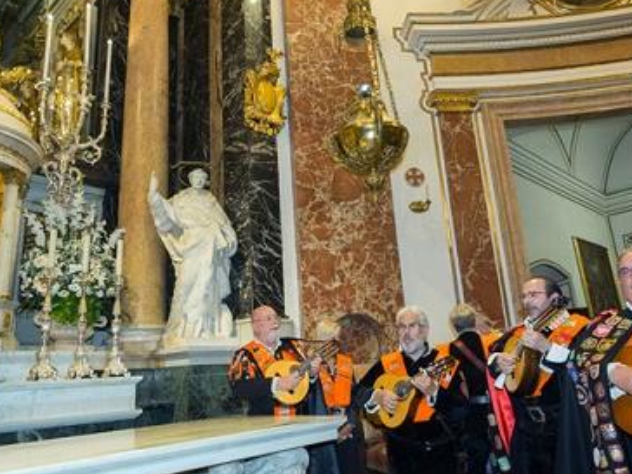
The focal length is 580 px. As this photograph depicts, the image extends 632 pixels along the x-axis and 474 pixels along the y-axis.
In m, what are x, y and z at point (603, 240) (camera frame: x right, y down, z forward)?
(6.41, 0.06, 12.98)

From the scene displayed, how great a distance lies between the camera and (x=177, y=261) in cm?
555

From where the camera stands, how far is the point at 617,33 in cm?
764

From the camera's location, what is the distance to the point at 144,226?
238 inches

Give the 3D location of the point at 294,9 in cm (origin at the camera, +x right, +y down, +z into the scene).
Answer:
(-27, -282, 698)

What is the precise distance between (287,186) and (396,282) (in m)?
1.68

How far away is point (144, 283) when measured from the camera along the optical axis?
589 centimetres

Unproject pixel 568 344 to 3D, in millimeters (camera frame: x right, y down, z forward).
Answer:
(1372, 579, 3194)

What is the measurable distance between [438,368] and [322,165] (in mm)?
3367

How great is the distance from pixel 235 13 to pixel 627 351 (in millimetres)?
5576

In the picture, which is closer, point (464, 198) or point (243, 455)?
point (243, 455)

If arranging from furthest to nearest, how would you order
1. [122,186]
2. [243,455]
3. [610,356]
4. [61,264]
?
1. [122,186]
2. [61,264]
3. [610,356]
4. [243,455]

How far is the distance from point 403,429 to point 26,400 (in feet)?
7.72

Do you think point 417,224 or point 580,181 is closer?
point 417,224

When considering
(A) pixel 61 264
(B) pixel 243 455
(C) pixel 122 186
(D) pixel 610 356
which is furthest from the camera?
(C) pixel 122 186

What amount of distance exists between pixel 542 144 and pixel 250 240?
8.32m

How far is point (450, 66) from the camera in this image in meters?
7.76

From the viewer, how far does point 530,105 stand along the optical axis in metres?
7.74

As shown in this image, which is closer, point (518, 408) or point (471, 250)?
point (518, 408)

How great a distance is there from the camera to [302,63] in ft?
22.3

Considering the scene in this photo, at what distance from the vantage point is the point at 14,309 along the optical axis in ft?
18.2

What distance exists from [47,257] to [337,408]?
7.26 ft

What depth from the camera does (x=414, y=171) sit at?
288 inches
